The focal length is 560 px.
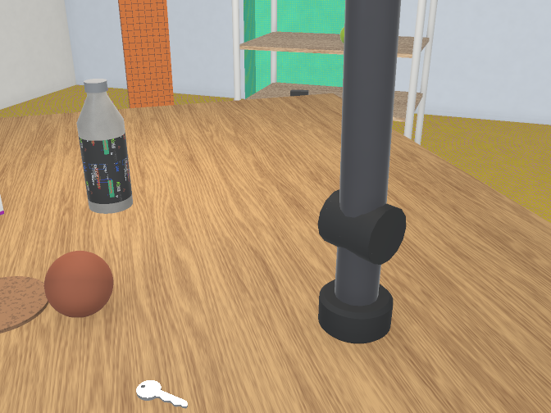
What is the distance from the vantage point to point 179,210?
79.0 centimetres

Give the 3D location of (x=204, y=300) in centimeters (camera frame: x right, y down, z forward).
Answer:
(-7.5, 9.9, 58.6)

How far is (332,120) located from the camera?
1212 millimetres

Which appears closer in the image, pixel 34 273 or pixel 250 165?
pixel 34 273

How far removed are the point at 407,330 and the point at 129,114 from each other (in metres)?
0.910

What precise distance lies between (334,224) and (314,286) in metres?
0.137

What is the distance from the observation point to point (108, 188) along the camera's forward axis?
76.3 cm

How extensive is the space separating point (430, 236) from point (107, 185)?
0.437 m

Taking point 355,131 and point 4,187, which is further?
point 4,187

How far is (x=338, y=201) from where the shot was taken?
0.501 metres

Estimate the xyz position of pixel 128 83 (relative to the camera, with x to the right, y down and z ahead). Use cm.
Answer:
(-64.4, -54.1, 241.2)

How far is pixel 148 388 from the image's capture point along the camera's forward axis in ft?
1.518

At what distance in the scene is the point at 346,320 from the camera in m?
0.512

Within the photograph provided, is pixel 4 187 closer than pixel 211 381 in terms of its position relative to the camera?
No

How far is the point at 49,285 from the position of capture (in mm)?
524

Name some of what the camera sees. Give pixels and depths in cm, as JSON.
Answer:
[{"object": "ball", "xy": [79, 283], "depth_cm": 52.0}, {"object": "key", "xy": [156, 392], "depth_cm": 45.8}, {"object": "bottle", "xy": [103, 151], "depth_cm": 74.0}]

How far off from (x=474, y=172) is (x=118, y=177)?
7.082 ft

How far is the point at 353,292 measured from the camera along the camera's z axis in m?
0.515
